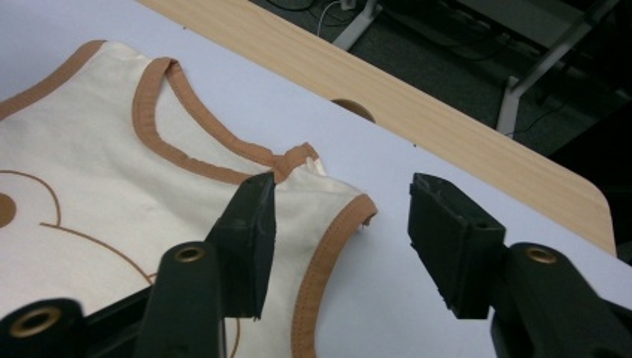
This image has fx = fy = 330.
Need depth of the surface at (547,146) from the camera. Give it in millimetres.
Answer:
The camera is 1347 mm from the surface at (547,146).
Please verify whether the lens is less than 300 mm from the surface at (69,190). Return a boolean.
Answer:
True
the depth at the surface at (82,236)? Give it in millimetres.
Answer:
About 158 mm.
